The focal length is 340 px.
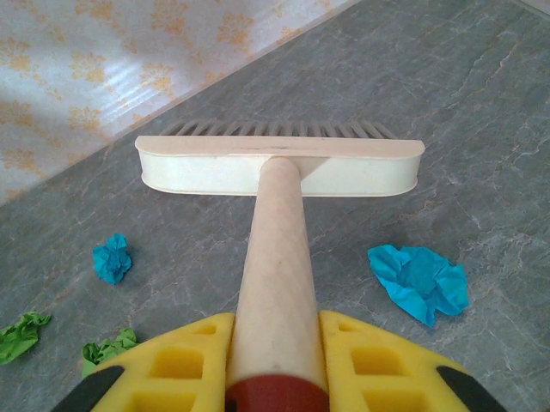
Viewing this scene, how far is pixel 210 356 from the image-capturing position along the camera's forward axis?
0.071 meters

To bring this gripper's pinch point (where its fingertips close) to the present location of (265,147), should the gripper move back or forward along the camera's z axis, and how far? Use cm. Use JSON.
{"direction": "forward", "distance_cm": 7.6}

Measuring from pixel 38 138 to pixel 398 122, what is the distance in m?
0.561

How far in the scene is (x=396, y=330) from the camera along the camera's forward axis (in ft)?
0.777

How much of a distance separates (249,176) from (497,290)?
186 millimetres

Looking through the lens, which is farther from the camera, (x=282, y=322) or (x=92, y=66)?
(x=92, y=66)

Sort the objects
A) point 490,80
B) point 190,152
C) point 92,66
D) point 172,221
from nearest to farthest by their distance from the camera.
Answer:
point 190,152, point 490,80, point 172,221, point 92,66

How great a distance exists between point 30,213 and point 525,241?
2.106ft

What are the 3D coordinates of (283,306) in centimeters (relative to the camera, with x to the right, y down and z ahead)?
(0.1, 2.5, 8.2)

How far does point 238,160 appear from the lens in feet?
0.546

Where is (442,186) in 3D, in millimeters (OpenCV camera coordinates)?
(137, -14, 281)

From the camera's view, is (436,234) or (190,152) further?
(436,234)

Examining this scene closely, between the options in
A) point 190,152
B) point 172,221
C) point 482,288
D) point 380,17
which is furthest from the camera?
point 380,17

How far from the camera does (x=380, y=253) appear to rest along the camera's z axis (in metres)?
0.262

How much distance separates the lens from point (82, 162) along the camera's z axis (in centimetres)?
55.0

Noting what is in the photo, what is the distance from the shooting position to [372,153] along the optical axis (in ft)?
0.553

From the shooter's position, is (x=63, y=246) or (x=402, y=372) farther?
(x=63, y=246)

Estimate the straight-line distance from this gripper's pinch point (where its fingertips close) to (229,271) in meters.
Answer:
0.234

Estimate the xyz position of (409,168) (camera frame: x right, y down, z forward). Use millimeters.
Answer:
(68, -18, 173)

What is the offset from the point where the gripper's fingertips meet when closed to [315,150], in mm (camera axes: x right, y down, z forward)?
(18, -61, 74)

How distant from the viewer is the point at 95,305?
0.367m

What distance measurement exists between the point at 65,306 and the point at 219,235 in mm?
207

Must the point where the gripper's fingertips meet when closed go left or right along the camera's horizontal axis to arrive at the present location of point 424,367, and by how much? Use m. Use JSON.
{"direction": "right", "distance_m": 0.029}

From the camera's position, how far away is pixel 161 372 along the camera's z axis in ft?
0.239

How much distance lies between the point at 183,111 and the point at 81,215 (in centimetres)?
21.0

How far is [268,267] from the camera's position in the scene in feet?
0.315

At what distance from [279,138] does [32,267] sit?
45.1 cm
